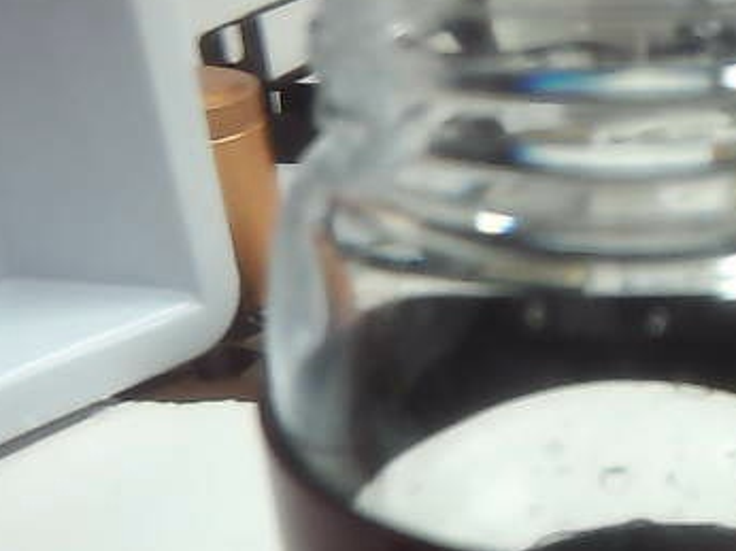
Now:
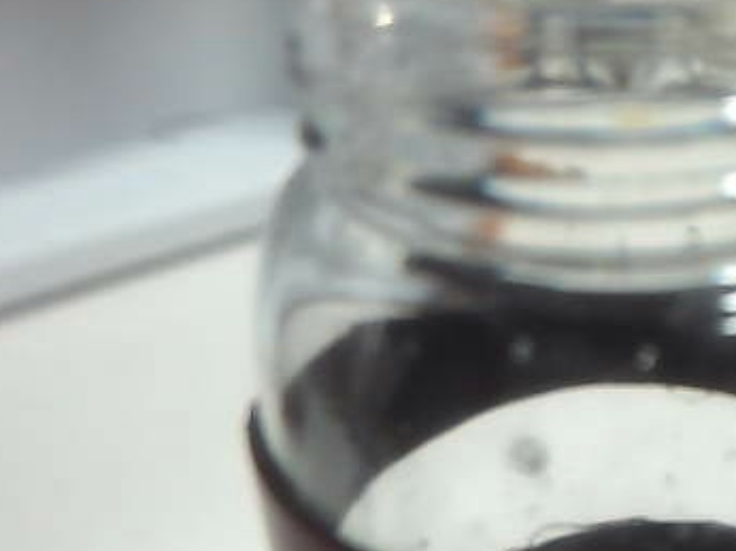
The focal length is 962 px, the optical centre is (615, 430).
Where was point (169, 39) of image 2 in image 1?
out of view
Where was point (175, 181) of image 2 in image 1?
out of view
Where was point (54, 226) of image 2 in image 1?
out of view
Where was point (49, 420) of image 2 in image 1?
out of view
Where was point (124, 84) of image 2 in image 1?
out of view
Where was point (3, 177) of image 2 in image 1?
out of view
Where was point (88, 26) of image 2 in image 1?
out of view
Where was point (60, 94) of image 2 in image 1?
out of view
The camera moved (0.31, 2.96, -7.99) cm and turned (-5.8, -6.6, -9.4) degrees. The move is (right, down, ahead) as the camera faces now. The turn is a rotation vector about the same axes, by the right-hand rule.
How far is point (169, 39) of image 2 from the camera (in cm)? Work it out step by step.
Same point in image 1: out of view, so can't triangulate
Depth ~ 31.7 cm
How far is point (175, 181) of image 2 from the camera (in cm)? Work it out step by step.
Same point in image 1: out of view, so can't triangulate
Depth ~ 33.4 cm
